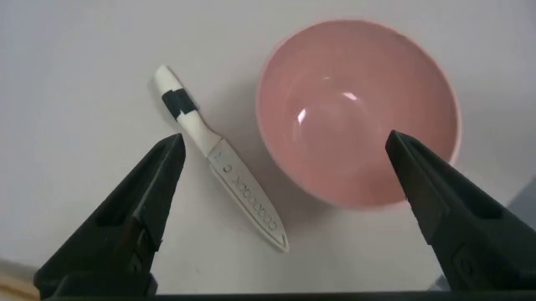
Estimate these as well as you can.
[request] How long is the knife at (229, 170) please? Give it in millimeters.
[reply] 204 millimeters.
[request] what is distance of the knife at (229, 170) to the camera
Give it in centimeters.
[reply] 24.5 centimeters.
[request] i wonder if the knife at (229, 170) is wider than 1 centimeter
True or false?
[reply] True.
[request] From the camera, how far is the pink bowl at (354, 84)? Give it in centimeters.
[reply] 25.6 centimeters.
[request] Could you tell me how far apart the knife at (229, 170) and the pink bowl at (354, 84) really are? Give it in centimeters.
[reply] 14.0 centimeters.
